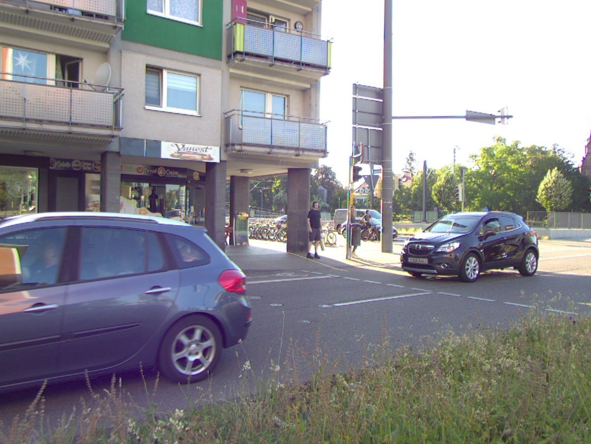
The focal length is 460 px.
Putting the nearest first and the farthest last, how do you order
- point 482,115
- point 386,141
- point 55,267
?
point 55,267 → point 386,141 → point 482,115

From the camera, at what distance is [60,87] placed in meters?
11.2

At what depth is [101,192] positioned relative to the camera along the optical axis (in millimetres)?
13045

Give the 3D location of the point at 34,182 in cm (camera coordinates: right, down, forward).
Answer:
(-848, -121, 1416)

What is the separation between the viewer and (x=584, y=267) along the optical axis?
45.0ft

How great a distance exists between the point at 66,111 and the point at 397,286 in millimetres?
9785

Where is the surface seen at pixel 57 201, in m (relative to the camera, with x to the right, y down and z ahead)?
(-7.93, -0.64, 14.61)

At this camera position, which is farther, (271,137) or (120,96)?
(271,137)

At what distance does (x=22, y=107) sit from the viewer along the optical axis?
1077 cm

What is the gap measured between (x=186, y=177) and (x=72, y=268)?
14221 mm

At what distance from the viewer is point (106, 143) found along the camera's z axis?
12.8 m

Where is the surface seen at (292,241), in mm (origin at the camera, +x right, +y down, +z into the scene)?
(-153, 723, 17495)

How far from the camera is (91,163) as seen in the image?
1530 centimetres

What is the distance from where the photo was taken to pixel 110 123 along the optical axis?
12.8 metres

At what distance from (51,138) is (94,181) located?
3.49 m

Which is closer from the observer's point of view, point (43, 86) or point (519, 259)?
point (43, 86)

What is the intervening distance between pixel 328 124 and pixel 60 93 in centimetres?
883

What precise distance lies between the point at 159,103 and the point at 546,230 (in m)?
28.3

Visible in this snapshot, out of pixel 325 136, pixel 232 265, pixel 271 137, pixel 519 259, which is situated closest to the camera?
pixel 232 265

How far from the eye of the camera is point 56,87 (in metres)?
11.2

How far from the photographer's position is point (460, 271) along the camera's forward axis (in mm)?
12442

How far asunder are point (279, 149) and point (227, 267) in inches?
451

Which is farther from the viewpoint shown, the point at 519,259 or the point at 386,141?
the point at 386,141
